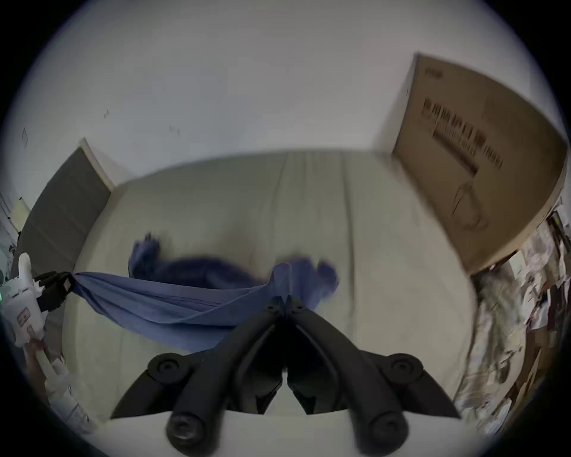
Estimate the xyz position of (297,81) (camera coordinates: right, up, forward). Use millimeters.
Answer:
(39, 470, 402)

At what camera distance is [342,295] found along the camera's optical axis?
27.8cm

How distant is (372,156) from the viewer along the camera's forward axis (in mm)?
547

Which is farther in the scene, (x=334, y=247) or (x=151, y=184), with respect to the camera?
(x=151, y=184)

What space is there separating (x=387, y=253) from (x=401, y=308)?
12.1 centimetres

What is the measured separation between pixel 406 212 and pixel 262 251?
390 mm

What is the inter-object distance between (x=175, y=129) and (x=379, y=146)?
0.833 m

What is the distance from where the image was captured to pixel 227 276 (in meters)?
0.301

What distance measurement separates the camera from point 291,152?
560 millimetres

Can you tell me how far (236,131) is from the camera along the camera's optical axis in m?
0.538

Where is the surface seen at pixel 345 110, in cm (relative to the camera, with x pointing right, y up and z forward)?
(21.4, 42.3, 48.4)

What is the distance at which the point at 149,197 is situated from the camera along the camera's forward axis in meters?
0.477

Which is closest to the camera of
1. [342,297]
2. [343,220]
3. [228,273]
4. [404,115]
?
[342,297]

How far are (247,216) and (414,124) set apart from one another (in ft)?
2.215

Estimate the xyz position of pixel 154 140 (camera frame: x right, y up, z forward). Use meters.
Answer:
(-0.543, 0.365, 0.498)

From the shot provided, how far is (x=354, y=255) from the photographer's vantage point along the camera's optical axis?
32.3 centimetres

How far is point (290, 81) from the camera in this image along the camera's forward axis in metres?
0.402

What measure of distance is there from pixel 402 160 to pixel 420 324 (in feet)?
1.968

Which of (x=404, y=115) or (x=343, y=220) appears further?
(x=404, y=115)

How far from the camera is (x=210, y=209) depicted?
416 mm

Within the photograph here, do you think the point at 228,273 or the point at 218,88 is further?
the point at 218,88

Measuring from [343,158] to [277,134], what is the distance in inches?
9.99

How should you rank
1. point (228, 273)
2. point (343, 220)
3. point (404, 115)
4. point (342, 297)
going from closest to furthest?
point (342, 297) < point (228, 273) < point (343, 220) < point (404, 115)
